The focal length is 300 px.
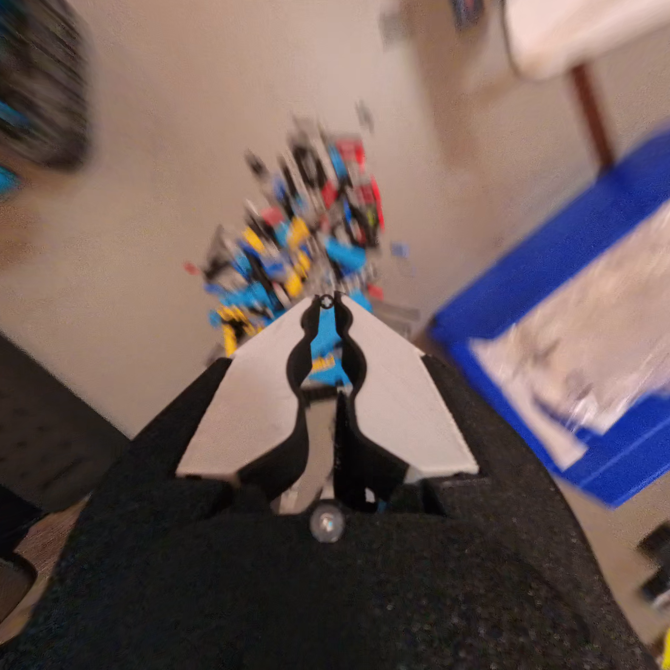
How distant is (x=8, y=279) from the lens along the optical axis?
231 millimetres

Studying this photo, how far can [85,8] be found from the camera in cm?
19.3

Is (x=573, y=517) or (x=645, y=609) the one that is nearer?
(x=573, y=517)

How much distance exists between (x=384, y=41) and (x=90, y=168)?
23.9cm

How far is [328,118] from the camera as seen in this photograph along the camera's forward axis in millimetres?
234

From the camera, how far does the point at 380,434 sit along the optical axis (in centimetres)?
7.2

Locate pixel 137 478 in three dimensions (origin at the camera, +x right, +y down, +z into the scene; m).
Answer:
(-0.040, 0.029, 0.062)

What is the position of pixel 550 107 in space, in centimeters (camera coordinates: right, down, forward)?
(18.3, -19.4, 25.8)

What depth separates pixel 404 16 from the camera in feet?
0.732

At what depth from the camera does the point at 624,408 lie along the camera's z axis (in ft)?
0.975

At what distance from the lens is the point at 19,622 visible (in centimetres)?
52.9

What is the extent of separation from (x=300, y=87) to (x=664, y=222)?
274mm

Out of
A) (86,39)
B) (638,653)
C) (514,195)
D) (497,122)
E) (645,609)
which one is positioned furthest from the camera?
(645,609)

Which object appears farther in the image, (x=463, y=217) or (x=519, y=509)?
(x=463, y=217)

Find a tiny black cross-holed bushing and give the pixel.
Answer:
(326, 302)

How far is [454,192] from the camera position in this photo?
266 mm

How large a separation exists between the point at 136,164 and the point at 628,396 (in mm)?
466

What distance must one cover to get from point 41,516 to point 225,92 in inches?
18.54
